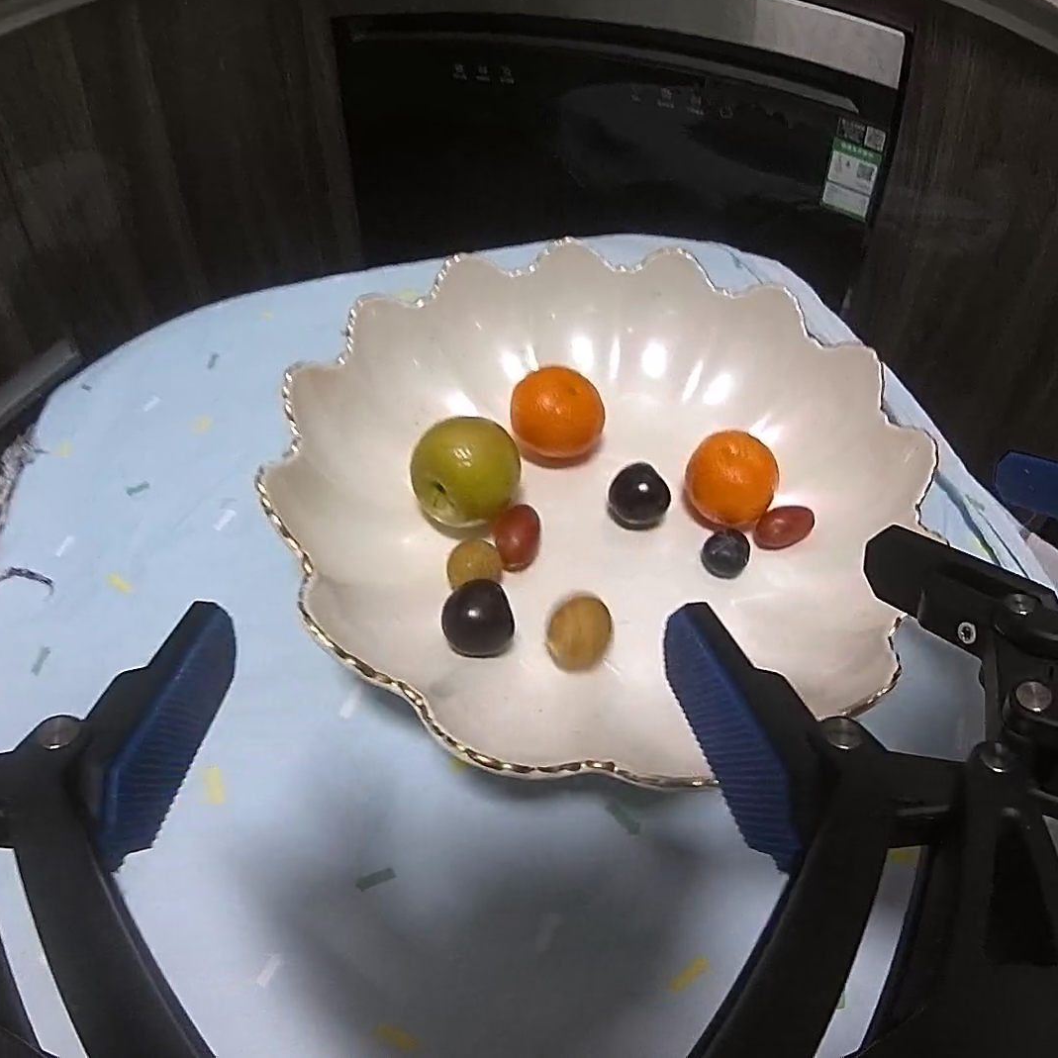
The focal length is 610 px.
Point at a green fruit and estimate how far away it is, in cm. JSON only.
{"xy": [463, 470], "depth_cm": 24.5}
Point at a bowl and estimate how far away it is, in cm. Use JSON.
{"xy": [832, 386], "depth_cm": 25.8}
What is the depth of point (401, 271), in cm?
44.8
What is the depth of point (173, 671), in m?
0.08
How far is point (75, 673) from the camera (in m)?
0.23
